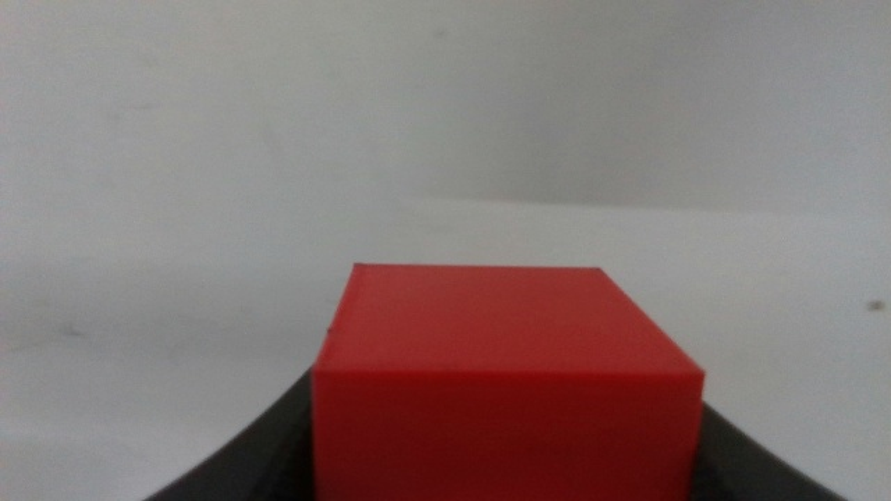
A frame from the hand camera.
What distance is the red cube at 504,383 from the robot's fingertips?
(A) 1.4 centimeters
(B) 2.5 centimeters
Answer: (B)
